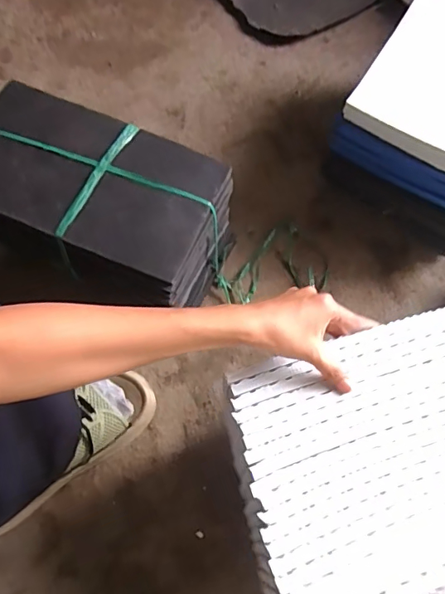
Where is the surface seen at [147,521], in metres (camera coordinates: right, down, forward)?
(-0.091, 0.275, 0.577)

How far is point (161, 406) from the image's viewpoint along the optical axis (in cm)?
62.4

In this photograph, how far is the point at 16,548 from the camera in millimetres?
559

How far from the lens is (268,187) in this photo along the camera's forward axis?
2.427ft

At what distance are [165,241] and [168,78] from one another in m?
0.46

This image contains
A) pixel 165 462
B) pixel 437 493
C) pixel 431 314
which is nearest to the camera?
pixel 437 493

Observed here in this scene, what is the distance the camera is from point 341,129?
2.040 ft

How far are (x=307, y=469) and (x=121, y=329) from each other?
0.19m

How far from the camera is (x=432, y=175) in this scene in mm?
598

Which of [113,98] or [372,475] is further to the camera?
[113,98]

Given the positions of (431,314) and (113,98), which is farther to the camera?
(113,98)

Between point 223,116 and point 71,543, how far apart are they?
2.175ft

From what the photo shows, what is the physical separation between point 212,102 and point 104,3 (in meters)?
0.31

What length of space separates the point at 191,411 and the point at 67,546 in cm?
21.1

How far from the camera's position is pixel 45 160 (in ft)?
1.78

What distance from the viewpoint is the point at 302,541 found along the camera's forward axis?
0.37 metres

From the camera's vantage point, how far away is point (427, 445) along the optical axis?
0.40 meters

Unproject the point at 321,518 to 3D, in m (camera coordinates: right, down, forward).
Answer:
(0.081, 0.179, 0.376)

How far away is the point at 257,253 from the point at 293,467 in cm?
36.0

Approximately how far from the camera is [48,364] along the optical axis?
1.083 feet

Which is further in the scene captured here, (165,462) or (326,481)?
(165,462)

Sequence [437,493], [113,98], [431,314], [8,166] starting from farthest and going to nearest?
[113,98] → [8,166] → [431,314] → [437,493]

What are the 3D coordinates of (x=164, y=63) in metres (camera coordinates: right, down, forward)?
(-0.099, -0.406, 0.834)
